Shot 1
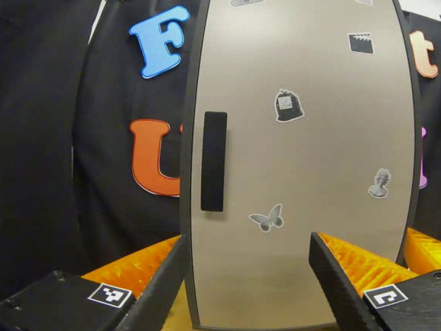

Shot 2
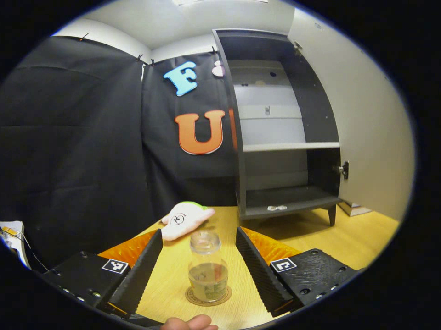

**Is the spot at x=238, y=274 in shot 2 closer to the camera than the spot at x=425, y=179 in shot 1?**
yes

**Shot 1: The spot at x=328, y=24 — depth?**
323 millimetres

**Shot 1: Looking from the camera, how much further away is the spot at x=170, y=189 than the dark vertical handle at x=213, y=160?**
513 millimetres

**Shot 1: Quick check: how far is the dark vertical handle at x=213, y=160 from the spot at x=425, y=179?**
955 millimetres

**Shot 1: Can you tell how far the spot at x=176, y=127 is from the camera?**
856 millimetres

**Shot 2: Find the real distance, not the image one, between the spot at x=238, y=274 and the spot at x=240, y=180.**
285 millimetres

